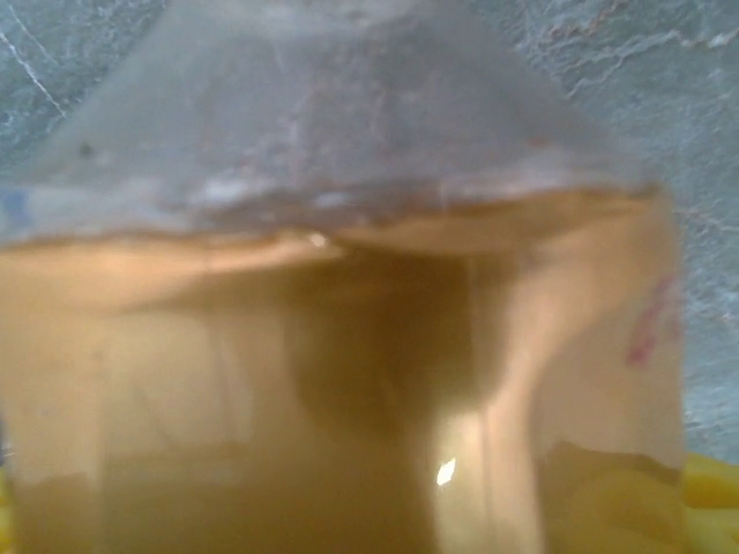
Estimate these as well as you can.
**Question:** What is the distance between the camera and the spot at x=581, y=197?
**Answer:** 0.084 m

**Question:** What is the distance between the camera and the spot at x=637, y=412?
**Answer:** 0.092 m

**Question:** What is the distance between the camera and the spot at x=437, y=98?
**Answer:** 0.079 m

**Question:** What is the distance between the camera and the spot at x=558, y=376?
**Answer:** 0.089 m

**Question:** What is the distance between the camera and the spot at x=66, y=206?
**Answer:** 0.084 m

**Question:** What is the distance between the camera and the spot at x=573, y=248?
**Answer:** 0.086 m

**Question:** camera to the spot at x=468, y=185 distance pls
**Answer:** 0.083 m

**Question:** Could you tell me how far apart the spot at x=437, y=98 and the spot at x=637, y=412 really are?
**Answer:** 0.075 m

